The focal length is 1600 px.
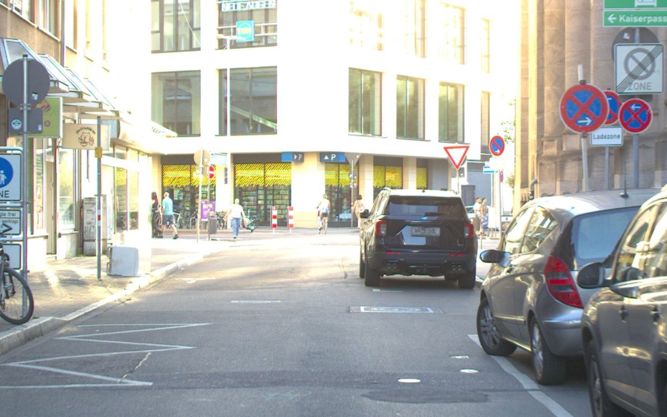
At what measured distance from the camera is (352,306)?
74.9 feet

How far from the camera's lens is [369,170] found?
79.8 m

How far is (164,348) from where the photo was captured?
16.7m

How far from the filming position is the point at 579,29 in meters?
37.2

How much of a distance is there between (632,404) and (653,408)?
2.02ft

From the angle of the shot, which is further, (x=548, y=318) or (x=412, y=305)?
(x=412, y=305)

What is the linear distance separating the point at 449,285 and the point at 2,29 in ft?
29.3

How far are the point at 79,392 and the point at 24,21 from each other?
19.3m

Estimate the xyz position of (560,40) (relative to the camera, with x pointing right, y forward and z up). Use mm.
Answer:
(5302, 37387, 3900)

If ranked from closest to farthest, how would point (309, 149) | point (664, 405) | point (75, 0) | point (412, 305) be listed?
point (664, 405) → point (412, 305) → point (75, 0) → point (309, 149)

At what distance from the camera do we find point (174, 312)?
2201cm

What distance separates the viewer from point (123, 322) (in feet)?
66.1

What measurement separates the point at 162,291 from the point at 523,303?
13.1m

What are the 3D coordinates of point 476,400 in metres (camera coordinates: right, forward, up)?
(1.12, 12.43, -1.49)

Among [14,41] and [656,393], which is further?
[14,41]

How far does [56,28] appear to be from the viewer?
1376 inches

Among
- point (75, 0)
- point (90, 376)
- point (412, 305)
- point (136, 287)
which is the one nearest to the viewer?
point (90, 376)

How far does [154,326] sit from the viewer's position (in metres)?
19.4

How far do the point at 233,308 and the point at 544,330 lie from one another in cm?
941

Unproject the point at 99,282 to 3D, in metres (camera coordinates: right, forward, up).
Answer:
(-4.15, 28.28, -1.29)

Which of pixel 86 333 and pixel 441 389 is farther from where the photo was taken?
pixel 86 333

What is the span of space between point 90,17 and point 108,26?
262 centimetres

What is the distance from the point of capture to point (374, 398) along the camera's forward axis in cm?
1258
